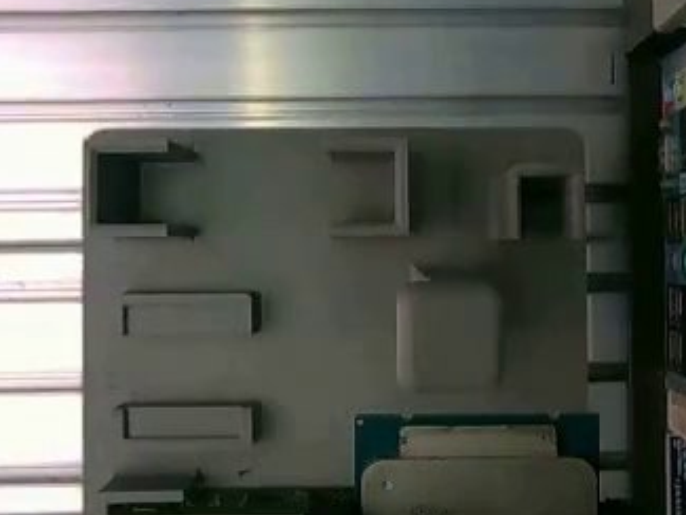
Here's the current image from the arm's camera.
depth reading for the spot at pixel (x=119, y=507) (inches) = 14
depth reading for the spot at pixel (x=319, y=66) (inches) = 15
depth reading for the spot at pixel (x=70, y=250) (inches) = 15
depth reading for the spot at pixel (x=273, y=501) (inches) = 14
